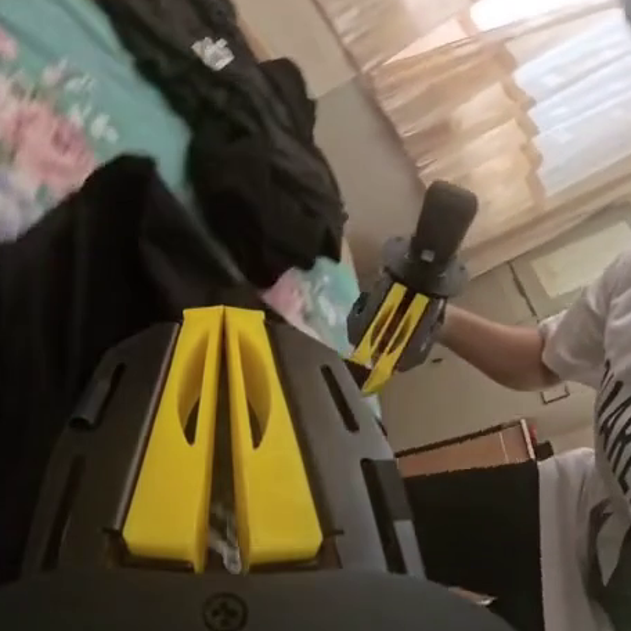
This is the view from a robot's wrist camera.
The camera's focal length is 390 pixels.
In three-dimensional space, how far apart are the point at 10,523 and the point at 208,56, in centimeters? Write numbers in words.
Seventy-two centimetres

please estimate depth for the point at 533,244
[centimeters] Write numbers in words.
Two hundred twenty-eight centimetres

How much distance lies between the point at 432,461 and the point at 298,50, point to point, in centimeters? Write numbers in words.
One hundred ninety-nine centimetres

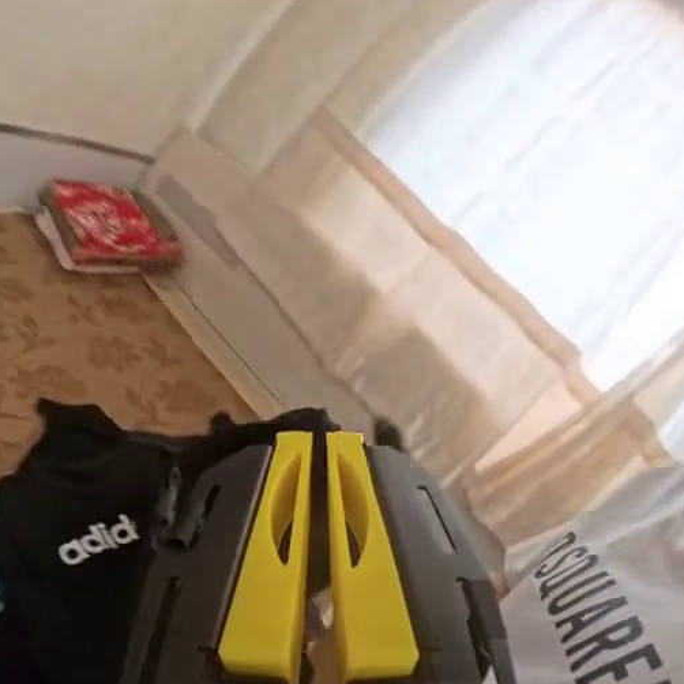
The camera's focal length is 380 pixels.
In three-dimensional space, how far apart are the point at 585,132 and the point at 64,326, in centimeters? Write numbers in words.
One hundred seventy-six centimetres

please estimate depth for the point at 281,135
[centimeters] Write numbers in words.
One hundred forty-nine centimetres

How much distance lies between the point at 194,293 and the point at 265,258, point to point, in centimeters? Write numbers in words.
Thirty-five centimetres

